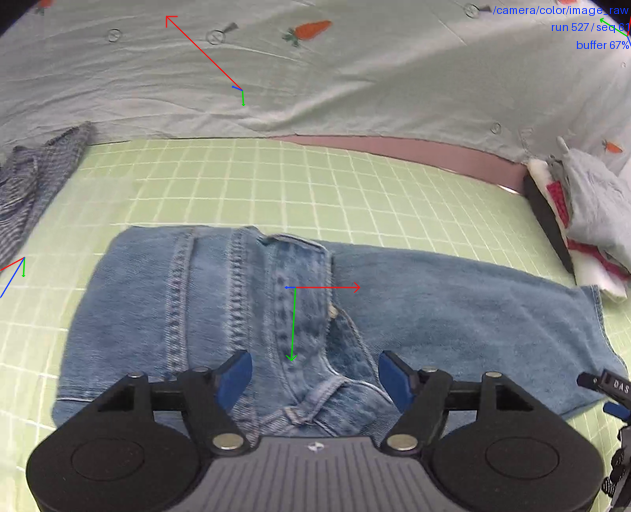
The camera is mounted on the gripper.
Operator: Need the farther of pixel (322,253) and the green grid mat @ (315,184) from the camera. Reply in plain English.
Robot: Between the green grid mat @ (315,184) and pixel (322,253), the one that lies farther from the camera is the green grid mat @ (315,184).
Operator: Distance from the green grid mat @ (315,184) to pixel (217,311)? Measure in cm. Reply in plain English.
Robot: The estimated distance from the green grid mat @ (315,184) to pixel (217,311) is 26.4 centimetres.
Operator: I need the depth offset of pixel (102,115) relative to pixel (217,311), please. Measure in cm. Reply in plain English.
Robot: From the viewpoint, pixel (102,115) is farther than pixel (217,311) by approximately 16.8 centimetres.
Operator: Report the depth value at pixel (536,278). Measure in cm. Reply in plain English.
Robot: From the viewpoint of this photo, pixel (536,278) is 37.0 centimetres away.
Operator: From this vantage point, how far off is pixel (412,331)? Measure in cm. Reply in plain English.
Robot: The estimated depth of pixel (412,331) from the camera is 26.4 centimetres.
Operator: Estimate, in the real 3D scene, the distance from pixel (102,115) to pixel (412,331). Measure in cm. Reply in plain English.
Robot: Going straight from pixel (102,115) to pixel (412,331) covers 59.3 centimetres.
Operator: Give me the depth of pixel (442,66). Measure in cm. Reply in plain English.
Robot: Seen from the camera, pixel (442,66) lies at a depth of 36.7 centimetres.
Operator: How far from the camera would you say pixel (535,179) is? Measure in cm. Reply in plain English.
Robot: The distance from the camera to pixel (535,179) is 51.3 centimetres.
